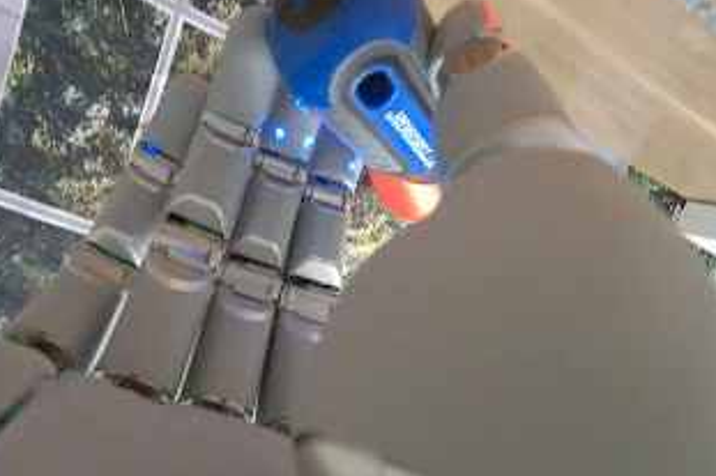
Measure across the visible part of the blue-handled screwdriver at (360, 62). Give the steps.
Real span ≈ 2.9 cm
Edges: (286, 83), (428, 44)
Apparent span = √((428 − 286)² + (83 − 44)²) = 147 px
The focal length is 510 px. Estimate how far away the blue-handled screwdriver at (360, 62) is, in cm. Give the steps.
Depth = focal length × real span / apparent span = 510 × 2.9 / 147 = 10.1 cm
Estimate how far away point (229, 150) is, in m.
0.118
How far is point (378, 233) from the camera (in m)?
0.565
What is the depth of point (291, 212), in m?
0.125
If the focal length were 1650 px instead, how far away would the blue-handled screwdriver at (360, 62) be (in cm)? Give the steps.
Depth = focal length × real span / apparent span = 1650 × 2.9 / 147 = 32.6 cm
